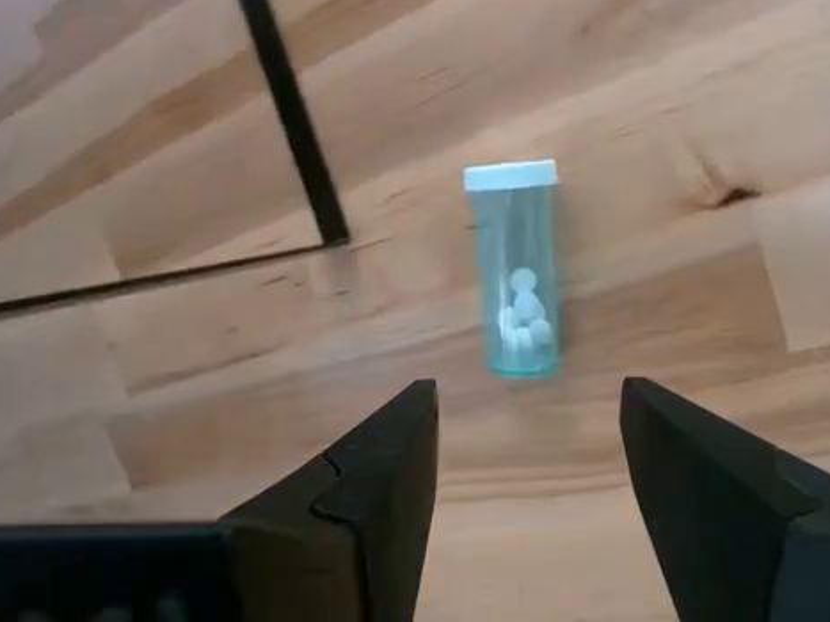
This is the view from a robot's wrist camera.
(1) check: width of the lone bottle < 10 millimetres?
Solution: nope
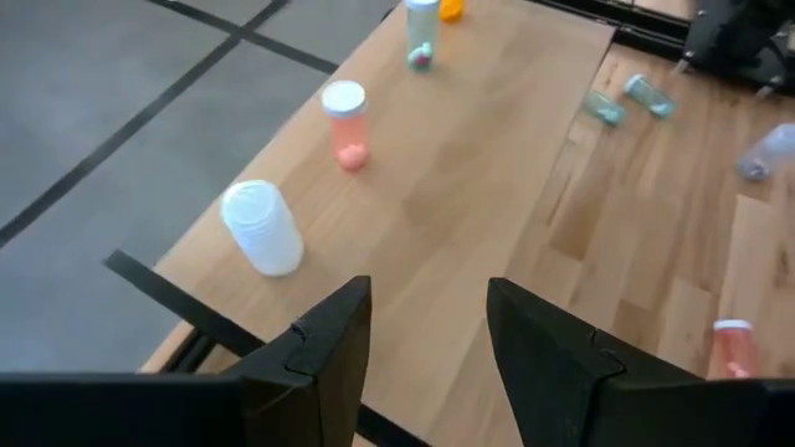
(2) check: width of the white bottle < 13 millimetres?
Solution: nope
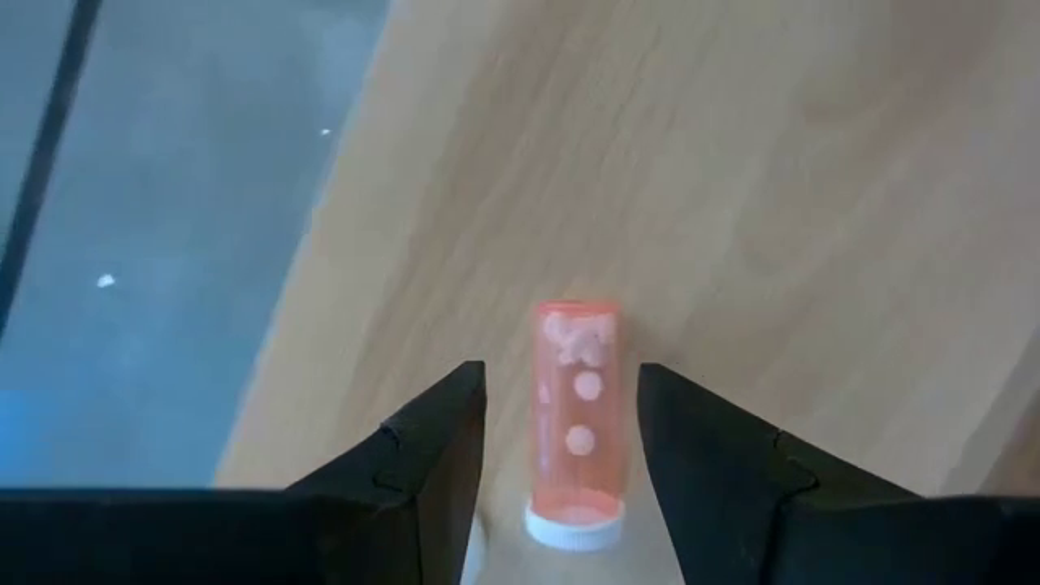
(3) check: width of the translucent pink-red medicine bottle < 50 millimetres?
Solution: yep
